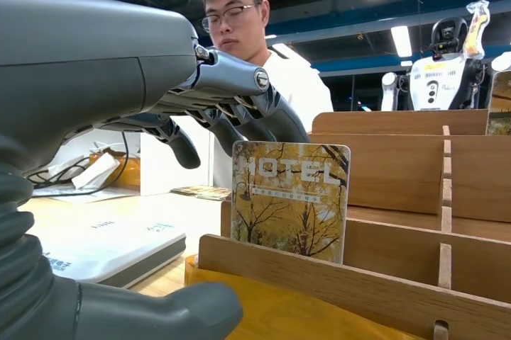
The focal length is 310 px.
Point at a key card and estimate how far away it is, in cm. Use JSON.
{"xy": [290, 200], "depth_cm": 12.4}
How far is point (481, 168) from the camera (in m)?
0.173
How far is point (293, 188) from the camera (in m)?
0.123
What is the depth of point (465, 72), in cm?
168.9
